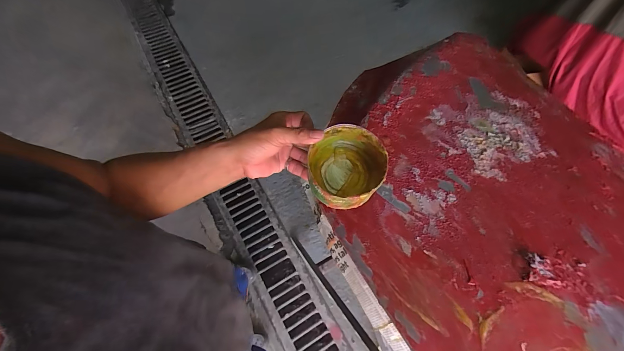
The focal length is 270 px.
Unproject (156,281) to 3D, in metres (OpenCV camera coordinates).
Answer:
(-0.153, 0.105, 0.264)

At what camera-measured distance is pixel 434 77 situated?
672 millimetres

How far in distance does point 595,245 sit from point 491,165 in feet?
0.68

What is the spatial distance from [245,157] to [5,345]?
0.25 metres

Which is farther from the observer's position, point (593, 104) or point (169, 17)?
point (169, 17)

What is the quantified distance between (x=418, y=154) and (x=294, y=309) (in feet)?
3.46

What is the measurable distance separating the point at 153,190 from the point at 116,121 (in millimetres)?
2007

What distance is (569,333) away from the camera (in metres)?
0.38

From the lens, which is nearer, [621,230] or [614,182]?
[621,230]

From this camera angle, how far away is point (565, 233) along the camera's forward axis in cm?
46.5

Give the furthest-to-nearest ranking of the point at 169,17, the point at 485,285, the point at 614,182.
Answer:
the point at 169,17 > the point at 614,182 > the point at 485,285

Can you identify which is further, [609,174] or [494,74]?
[494,74]

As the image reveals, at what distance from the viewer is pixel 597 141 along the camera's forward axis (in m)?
0.62

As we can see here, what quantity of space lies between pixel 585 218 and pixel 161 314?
688mm

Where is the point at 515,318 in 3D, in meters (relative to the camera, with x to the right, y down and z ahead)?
(0.298, 0.209, 0.390)

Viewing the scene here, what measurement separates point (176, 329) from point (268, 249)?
1.18 m

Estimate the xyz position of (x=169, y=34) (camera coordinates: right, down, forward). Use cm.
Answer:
(-117.0, -115.5, 219.1)

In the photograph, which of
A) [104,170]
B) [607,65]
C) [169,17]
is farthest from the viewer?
[169,17]

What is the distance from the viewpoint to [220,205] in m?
1.52

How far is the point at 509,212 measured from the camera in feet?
1.55

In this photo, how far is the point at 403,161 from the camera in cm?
52.9

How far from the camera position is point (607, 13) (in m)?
1.46

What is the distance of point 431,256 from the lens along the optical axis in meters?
0.44
